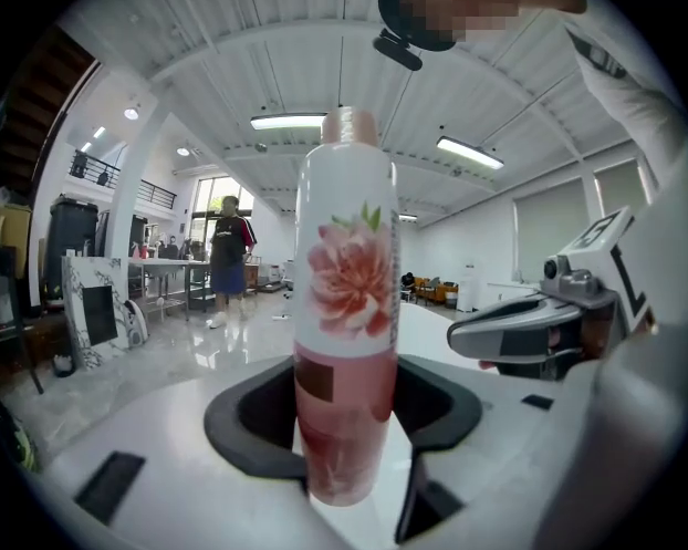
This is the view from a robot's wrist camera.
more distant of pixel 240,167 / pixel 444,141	pixel 240,167
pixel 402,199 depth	4.89 meters
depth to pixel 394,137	2.32 meters
